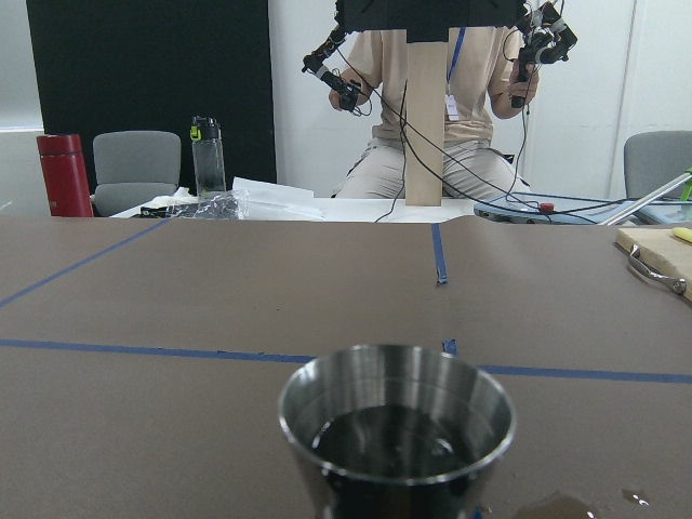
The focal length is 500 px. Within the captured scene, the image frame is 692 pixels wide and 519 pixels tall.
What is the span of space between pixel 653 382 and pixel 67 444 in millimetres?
350

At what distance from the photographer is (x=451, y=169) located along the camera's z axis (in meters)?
1.64

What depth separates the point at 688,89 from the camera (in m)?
2.34

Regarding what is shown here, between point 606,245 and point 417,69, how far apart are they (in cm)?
77.6

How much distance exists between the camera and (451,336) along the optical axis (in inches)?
15.07

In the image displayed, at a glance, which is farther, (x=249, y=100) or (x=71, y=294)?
(x=249, y=100)

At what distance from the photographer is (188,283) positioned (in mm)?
502

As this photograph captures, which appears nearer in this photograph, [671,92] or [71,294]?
[71,294]

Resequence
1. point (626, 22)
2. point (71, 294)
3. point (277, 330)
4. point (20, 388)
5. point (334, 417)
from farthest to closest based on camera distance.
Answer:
1. point (626, 22)
2. point (71, 294)
3. point (277, 330)
4. point (20, 388)
5. point (334, 417)

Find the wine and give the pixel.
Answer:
[394,444]

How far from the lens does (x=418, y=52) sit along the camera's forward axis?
120.6 cm

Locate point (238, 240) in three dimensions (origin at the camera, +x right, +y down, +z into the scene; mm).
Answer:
(-139, -28, 648)

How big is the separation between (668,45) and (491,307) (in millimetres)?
2515

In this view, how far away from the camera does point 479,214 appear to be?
3.828 feet

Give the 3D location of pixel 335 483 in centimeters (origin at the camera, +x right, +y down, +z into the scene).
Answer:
(-0.2, 4.0, 9.2)

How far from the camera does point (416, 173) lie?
4.211 ft

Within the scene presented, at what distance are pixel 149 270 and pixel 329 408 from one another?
0.47m

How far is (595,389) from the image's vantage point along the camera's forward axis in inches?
12.31

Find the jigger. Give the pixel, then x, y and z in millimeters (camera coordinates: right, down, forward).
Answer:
[394,406], at (12, 35, 123)
